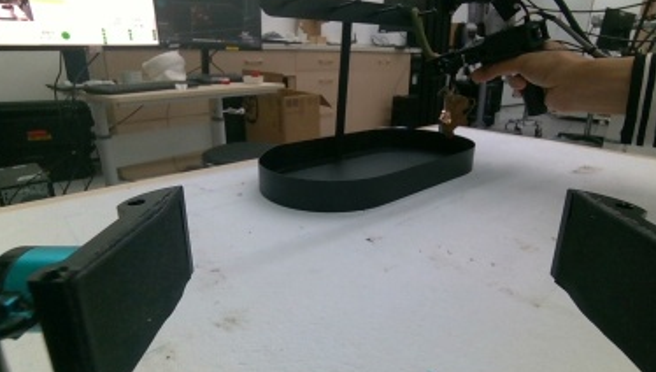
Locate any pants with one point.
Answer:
The camera can't see the pants from here.
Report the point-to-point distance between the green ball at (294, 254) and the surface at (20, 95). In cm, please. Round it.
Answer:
There isn't a green ball in this view.
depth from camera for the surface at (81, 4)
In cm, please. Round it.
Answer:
About 140cm.
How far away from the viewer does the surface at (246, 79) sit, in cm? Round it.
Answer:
The camera is 175cm from the surface at (246, 79).
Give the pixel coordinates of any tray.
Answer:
(356, 186)
